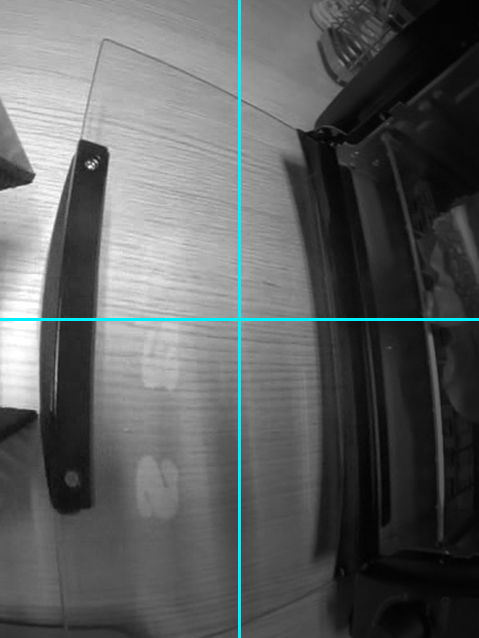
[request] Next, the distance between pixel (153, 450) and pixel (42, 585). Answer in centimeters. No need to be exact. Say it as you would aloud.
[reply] eight centimetres
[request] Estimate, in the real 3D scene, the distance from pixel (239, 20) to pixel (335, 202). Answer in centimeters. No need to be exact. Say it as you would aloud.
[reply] twenty-one centimetres
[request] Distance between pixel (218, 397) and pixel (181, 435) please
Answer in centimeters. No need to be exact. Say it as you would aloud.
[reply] three centimetres
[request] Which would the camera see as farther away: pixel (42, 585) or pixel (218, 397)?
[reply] pixel (218, 397)
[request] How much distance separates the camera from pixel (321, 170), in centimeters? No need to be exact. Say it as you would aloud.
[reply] twenty-five centimetres
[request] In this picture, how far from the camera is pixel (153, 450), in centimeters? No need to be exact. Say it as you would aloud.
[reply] eighteen centimetres
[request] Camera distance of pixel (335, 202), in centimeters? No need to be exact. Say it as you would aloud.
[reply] twenty-four centimetres
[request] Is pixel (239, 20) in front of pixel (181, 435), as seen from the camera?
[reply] no
